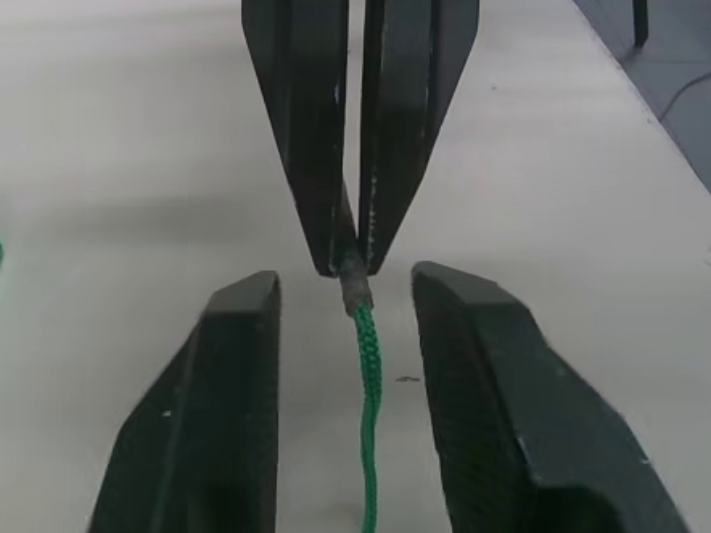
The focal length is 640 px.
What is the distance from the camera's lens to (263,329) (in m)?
0.076

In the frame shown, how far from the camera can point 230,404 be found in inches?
2.67

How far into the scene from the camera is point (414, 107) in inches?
3.77

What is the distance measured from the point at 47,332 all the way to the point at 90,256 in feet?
0.088

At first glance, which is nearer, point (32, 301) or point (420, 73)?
point (420, 73)

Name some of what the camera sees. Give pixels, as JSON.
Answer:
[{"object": "green lace", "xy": [370, 401]}]

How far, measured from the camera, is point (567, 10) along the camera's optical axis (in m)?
0.276

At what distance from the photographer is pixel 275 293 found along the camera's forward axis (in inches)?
3.37

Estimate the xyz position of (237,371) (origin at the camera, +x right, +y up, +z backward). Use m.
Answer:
(-0.013, -0.012, -0.071)

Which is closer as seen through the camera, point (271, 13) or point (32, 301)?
point (271, 13)

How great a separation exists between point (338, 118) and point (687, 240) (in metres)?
0.139

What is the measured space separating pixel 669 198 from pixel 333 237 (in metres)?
0.143

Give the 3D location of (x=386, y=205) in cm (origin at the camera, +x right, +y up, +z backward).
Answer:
(0.5, 1.0, -10.0)

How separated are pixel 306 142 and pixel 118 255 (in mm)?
105

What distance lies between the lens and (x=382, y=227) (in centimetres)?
10.1

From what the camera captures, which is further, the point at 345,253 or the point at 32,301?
the point at 32,301

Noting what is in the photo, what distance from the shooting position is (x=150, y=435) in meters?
0.066

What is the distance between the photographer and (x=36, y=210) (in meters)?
0.190
